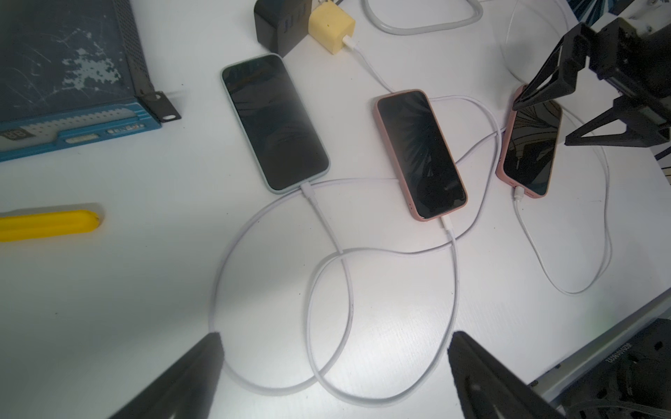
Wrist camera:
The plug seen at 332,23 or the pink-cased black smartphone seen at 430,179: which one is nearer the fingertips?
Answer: The pink-cased black smartphone.
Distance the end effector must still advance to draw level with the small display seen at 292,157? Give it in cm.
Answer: Roughly 18.5 centimeters.
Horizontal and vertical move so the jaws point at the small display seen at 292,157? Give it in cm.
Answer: Left 4.5 centimeters and up 1.9 centimeters.
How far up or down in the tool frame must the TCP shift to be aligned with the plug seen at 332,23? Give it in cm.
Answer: Up 14.5 centimeters.
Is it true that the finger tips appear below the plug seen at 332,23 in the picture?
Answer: Yes.
